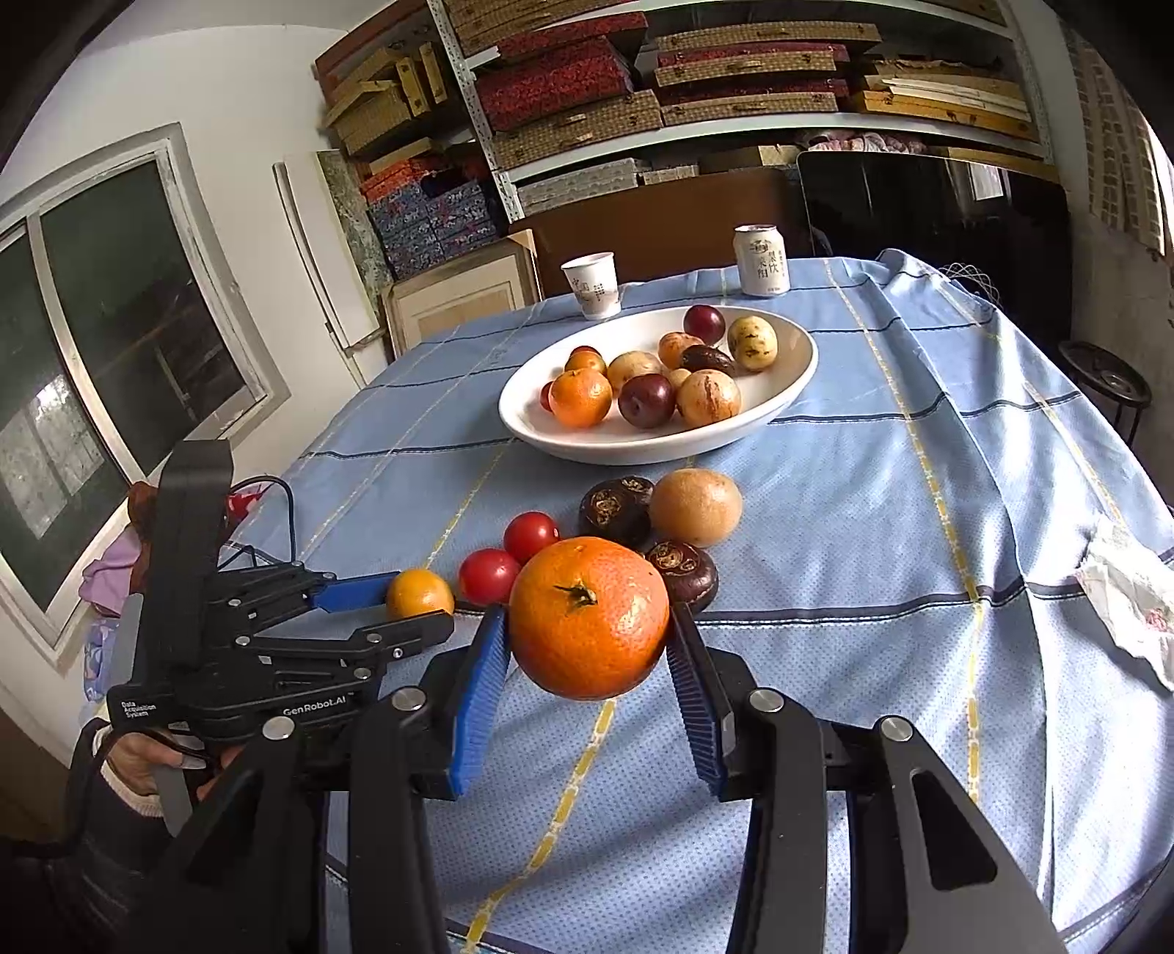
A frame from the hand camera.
Query: Is the mandarin at column 588, row 604 less than 9 centimeters wide? Reply YES or NO.
Result: YES.
Query: Within the camera frame, is the mandarin at column 588, row 604 situated up or down from the dark purple fruit at column 650, row 395?
Result: Down.
Query: The dark purple fruit at column 650, row 395 stays put while the mandarin at column 588, row 604 is moved to it. Is that move closer to the camera or farther from the camera?
Result: Farther.
Query: Quick check: is the tan oval fruit at column 695, row 505 more than 3 centimeters wide? Reply YES or NO.
Result: YES.
